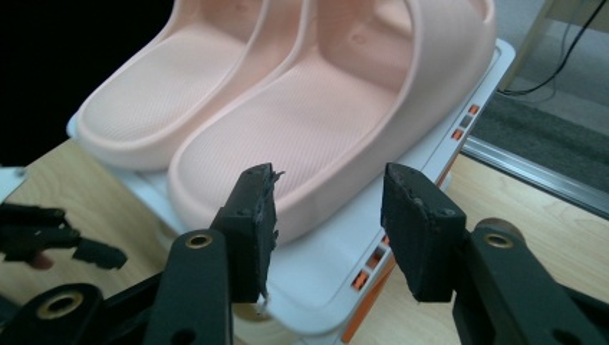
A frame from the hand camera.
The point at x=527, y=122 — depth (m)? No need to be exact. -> Looks like 1.26 m.
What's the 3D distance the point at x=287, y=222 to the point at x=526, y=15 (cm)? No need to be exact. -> roughly 200 cm
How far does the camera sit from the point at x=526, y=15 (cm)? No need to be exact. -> The camera is 157 cm from the point at x=526, y=15.
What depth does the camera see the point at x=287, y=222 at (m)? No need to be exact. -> Roughly 0.14 m.
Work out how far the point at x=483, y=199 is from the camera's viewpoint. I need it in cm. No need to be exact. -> 35 cm.
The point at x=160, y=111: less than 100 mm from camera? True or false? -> False.
